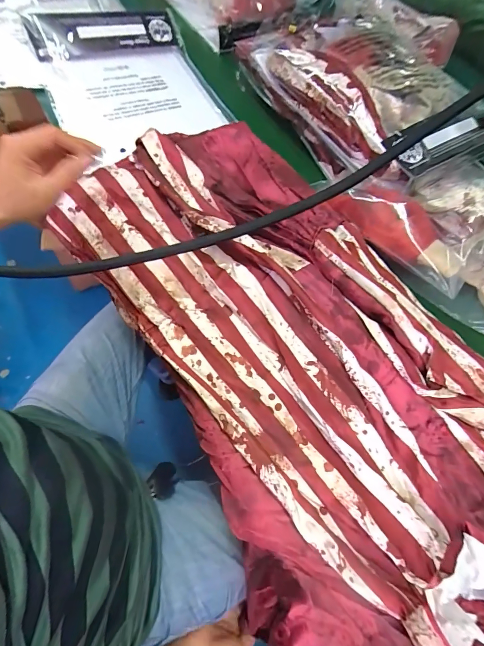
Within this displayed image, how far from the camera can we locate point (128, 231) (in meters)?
0.532

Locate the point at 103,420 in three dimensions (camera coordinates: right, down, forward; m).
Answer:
(-0.226, 0.162, 0.551)

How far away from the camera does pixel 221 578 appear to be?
1.433 feet

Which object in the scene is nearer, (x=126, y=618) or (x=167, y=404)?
(x=126, y=618)

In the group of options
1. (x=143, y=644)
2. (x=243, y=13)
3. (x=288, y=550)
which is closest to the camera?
(x=288, y=550)

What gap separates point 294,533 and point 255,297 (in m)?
0.279

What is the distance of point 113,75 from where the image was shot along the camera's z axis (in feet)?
2.457

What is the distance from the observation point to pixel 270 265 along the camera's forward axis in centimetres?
44.0

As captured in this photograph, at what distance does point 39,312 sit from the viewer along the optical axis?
4.398ft

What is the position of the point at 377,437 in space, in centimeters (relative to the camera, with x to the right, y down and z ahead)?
(15.6, 13.2, 36.8)

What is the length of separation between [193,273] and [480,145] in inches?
20.64

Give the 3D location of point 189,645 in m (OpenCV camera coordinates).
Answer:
(-0.073, 0.446, 0.436)

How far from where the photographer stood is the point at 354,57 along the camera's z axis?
1.880 ft

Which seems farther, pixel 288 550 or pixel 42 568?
pixel 288 550

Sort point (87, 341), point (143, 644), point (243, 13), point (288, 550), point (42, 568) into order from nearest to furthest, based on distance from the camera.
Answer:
point (42, 568) < point (288, 550) < point (143, 644) < point (87, 341) < point (243, 13)

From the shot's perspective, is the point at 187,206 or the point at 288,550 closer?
the point at 288,550

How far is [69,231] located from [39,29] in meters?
0.486

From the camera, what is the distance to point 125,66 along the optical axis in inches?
29.90

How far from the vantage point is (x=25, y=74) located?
70.8 cm

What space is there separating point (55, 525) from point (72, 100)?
75.8 cm

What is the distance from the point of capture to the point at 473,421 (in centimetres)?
37.7

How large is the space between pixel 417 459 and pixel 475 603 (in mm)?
140

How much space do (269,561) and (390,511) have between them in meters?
0.139
